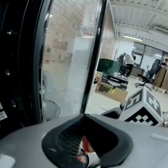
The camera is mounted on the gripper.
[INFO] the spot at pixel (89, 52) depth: 413 millimetres.
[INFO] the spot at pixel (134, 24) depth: 2756 millimetres.
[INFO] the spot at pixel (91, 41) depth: 384 millimetres.
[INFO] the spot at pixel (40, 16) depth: 112 millimetres.
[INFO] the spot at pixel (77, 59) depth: 354 millimetres.
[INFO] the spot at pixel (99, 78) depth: 1358 millimetres.
